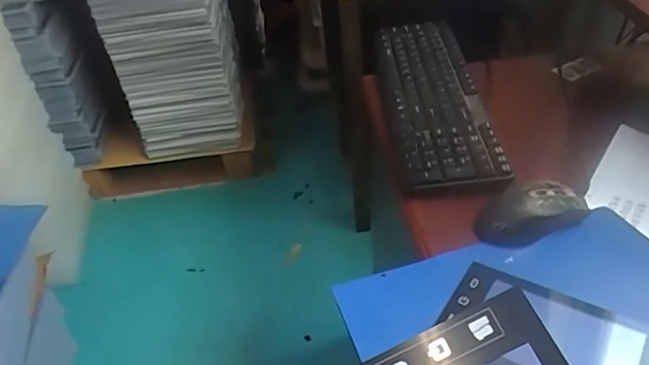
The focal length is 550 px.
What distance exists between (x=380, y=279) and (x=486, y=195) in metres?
0.163

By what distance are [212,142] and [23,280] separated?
0.629 metres

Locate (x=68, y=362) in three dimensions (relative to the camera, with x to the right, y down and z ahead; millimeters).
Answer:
(-583, 411, 1248)

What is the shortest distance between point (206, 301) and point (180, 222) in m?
0.253

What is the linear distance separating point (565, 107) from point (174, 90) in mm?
979

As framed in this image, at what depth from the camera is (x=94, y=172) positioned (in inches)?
60.57

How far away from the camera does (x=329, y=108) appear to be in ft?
4.874

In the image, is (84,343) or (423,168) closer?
(423,168)

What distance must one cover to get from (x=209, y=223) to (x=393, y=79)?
0.866 m

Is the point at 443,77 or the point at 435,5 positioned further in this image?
the point at 435,5

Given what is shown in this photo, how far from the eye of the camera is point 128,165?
5.047 feet

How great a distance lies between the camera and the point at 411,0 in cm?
93.3

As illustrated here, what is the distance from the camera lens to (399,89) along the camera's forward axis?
746mm

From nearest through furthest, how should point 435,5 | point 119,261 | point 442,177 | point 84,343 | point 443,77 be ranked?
point 442,177 < point 443,77 < point 435,5 < point 84,343 < point 119,261

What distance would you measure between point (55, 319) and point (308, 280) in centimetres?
57.7

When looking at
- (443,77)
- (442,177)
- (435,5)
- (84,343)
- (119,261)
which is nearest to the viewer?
(442,177)

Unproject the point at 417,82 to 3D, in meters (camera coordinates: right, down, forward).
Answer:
(0.129, -0.139, 0.757)

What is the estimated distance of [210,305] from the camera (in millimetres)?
1376

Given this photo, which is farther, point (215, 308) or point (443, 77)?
point (215, 308)

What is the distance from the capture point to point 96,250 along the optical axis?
1468 millimetres

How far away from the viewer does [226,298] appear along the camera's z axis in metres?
1.377

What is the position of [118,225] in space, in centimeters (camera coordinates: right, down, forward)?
(-57.6, 12.0, 152.8)

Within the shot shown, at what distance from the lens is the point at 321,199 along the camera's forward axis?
4.908 feet
